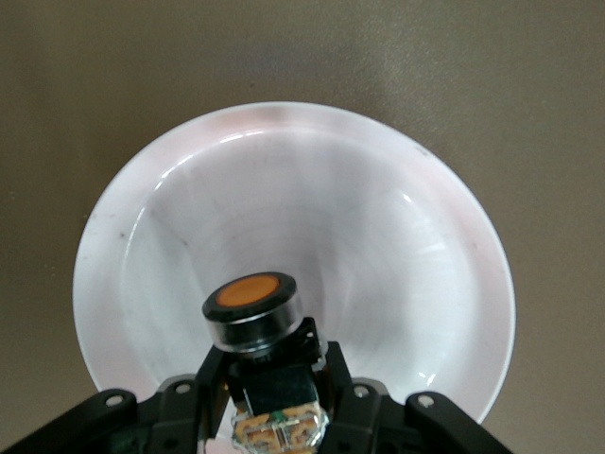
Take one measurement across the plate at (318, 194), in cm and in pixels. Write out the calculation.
Physical size ≈ 17.3 cm
Edges: (81, 242), (508, 269)
Size in pixels = √((508 - 81)² + (269 - 242)²) = 428 px
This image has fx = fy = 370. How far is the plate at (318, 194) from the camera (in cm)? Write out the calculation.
Depth = focal length × physical size / size in pixels = 370 × 17.3 / 428 = 15.0 cm
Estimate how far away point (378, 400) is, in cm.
11.5
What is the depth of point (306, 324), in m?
0.14
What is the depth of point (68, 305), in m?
0.18
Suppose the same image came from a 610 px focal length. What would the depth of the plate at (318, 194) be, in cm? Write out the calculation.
Depth = focal length × physical size / size in pixels = 610 × 17.3 / 428 = 24.7 cm
